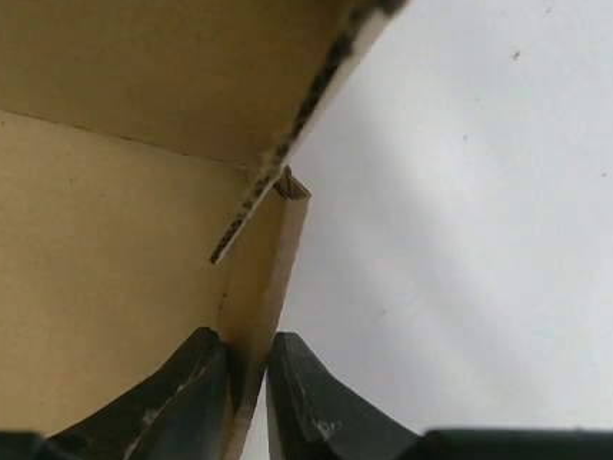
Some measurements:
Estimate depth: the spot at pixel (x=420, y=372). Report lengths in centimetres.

18 centimeters.

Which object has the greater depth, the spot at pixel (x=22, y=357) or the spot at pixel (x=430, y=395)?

The spot at pixel (x=430, y=395).

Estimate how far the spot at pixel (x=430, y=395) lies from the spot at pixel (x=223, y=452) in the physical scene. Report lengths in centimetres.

7 centimeters.

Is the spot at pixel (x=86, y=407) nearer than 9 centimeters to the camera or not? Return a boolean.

False

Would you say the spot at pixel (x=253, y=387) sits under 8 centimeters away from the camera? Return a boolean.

False

